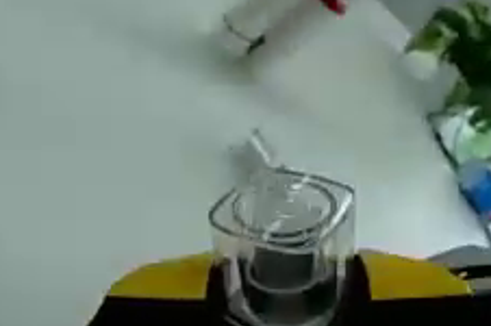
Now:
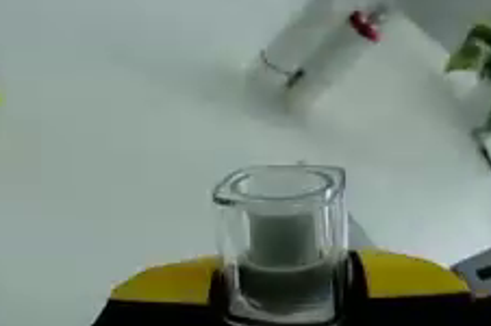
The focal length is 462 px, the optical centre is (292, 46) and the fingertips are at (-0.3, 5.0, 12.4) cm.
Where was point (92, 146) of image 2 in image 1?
[48, 102]
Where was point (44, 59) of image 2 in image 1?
[4, 10]
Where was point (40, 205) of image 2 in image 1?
out of view
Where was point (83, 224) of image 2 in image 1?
[38, 183]
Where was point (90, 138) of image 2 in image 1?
[46, 92]
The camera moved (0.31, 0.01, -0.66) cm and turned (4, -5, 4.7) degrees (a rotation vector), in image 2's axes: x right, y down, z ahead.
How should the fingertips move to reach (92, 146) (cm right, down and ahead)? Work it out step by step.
Match in image 1: (48, 102)
Lens distortion: too large to triangulate
Depth ≈ 27.4 cm
Right of the camera ≈ -12.9 cm
Down from the camera ≈ 6.4 cm
From the fingertips = (right, down, depth) - fingertips = (-12.9, 6.4, 27.4) - (-0.3, 5.0, 12.4) = (-12.6, 1.4, 15.0) cm
Between the fingers? no
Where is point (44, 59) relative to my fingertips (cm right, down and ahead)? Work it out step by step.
Match in image 1: (4, 10)
Lens distortion: too large to triangulate
Depth ≈ 29.4 cm
Right of the camera ≈ -17.6 cm
Down from the camera ≈ 0.9 cm
From the fingertips = (right, down, depth) - fingertips = (-17.6, 0.9, 29.4) - (-0.3, 5.0, 12.4) = (-17.3, -4.1, 17.0) cm
Between the fingers? no
